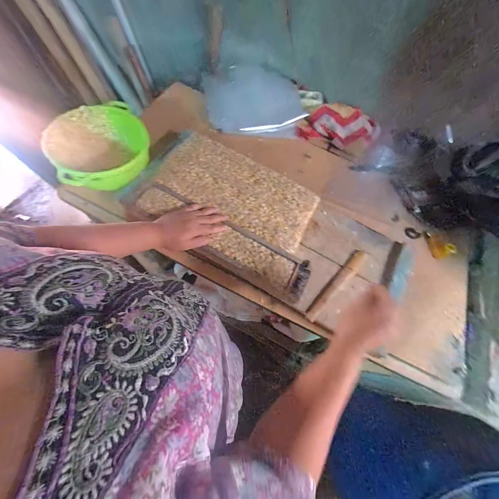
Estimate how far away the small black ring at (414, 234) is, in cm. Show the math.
Edges: (405, 228), (419, 237)
Real size ≈ 4.9 cm
Size in the image = √((419 − 405)² + (237 − 228)²) = 17 px
Focal length ≈ 230 px
Distance = focal length × real size ÷ size in the image = 230 × 4.9 ÷ 17 = 66.3 cm
